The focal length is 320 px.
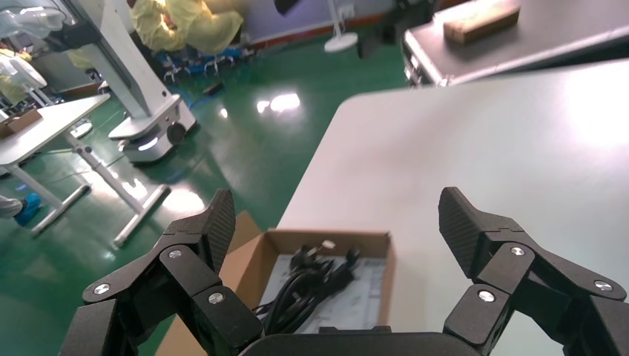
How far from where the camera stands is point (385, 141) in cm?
59.4

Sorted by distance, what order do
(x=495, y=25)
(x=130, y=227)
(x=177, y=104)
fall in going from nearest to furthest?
1. (x=495, y=25)
2. (x=130, y=227)
3. (x=177, y=104)

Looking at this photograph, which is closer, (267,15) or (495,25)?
(495,25)

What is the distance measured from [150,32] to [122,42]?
1691 millimetres

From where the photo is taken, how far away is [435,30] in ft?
4.96

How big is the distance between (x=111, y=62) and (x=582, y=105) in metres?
2.67

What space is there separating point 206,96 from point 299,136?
1428mm

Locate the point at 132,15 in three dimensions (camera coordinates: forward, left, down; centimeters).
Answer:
(359.9, 205.9, -188.0)

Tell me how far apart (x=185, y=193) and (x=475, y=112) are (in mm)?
1920

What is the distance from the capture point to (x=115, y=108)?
382.0 centimetres

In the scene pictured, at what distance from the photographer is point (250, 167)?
7.060 ft

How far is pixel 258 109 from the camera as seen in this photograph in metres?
2.74

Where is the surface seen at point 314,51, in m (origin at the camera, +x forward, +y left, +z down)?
(3.402, 0.005, -1.379)

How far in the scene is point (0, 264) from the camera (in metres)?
2.02

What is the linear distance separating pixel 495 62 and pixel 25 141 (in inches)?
83.99

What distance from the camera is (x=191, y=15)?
334.2 centimetres

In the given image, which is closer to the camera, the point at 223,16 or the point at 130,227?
the point at 130,227

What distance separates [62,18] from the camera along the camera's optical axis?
187.3cm

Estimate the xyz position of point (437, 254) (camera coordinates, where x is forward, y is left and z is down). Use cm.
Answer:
(39.9, -15.1, 9.0)

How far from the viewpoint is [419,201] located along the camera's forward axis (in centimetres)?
46.8

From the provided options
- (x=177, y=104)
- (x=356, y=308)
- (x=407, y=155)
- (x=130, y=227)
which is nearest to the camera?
(x=356, y=308)

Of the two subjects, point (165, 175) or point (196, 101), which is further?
point (196, 101)

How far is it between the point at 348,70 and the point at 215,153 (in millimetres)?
1395
